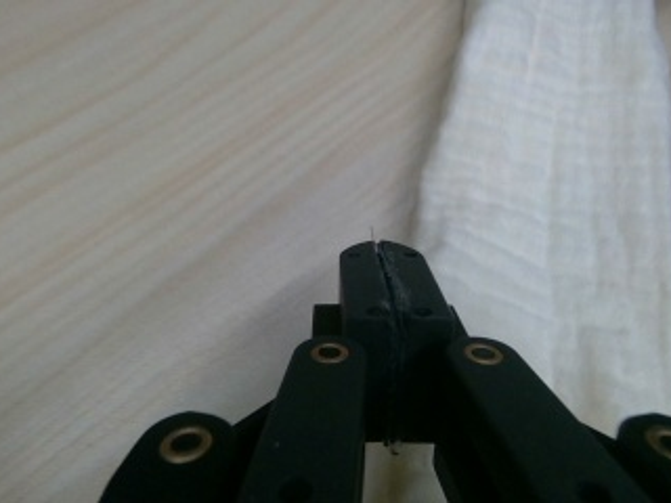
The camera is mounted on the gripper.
The estimated depth of the point at (403, 26) from the camera is 19 cm.
The estimated depth of the point at (625, 298) from the camera is 13 cm.
The estimated depth of the point at (164, 416) from the camera is 12 cm.
